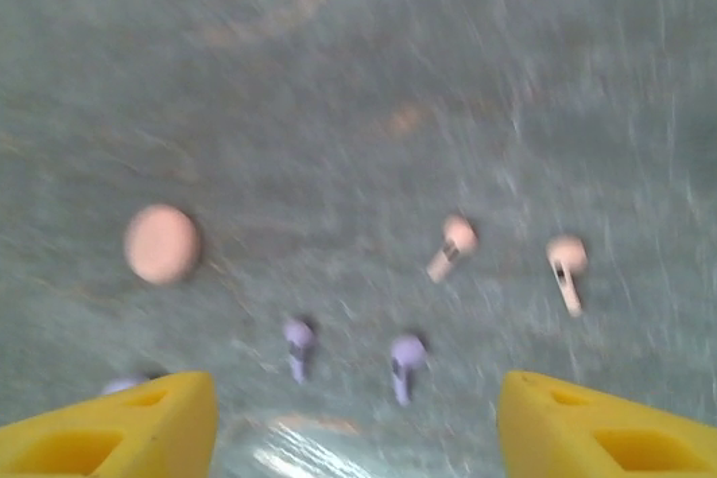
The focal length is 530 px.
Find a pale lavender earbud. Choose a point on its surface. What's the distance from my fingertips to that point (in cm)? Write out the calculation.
Where the fingertips would meet: at (356, 394), depth ≈ 9.3 cm
Pale lavender earbud: at (407, 349), depth ≈ 26.5 cm
Ahead = object depth − fingertip depth = 26.5 − 9.3 = 17.2 cm
Right of the fingertips ≈ 2.6 cm
Down from the fingertips ≈ 4.2 cm
Total distance = √(ahead² + right² + down²) = √(17.2² + 2.6² + 4.2²) = 17.9 cm
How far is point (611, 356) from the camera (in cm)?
23.0
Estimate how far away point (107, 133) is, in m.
0.402
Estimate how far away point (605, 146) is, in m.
0.248
